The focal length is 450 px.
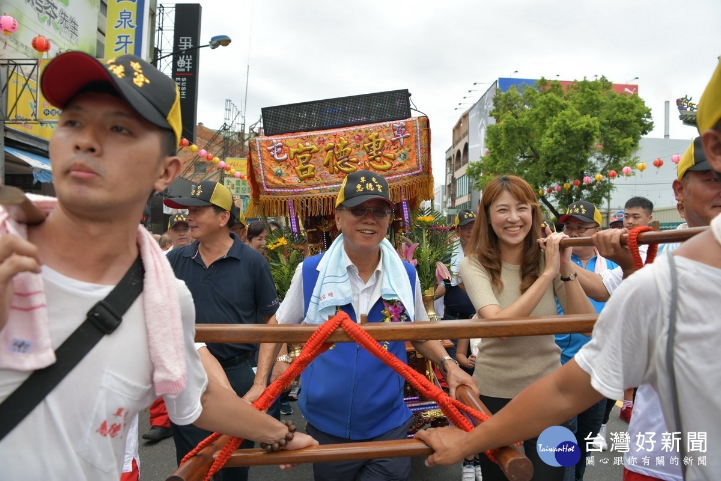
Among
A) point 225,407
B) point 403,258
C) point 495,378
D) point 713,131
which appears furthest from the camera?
point 403,258

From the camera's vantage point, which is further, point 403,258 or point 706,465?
point 403,258

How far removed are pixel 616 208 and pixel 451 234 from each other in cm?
3602

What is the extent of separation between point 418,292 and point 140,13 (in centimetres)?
1185

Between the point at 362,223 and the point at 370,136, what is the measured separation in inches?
128

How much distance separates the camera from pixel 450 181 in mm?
58125

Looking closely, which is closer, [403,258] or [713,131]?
[713,131]

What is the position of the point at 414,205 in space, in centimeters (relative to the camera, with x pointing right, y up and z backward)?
(70, 44, -583)

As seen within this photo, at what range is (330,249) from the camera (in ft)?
7.89

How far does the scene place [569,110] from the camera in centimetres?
2023

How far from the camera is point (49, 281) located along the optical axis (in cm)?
102

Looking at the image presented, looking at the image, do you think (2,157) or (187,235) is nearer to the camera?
(187,235)

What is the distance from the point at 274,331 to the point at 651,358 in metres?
1.14

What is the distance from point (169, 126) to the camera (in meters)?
1.15

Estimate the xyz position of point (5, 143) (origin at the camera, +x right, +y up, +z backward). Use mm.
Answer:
(-6840, 1871, -8758)

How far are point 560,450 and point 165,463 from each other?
326 cm

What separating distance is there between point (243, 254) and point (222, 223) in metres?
0.29

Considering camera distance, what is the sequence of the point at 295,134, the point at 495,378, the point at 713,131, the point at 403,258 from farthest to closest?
the point at 295,134 > the point at 403,258 > the point at 495,378 > the point at 713,131

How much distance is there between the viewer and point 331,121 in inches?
218

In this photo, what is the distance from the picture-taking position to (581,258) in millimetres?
4176

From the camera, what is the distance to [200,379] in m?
1.36

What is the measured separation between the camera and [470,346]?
13.9ft

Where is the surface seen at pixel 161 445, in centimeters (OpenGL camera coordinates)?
(-185, -191, -422)
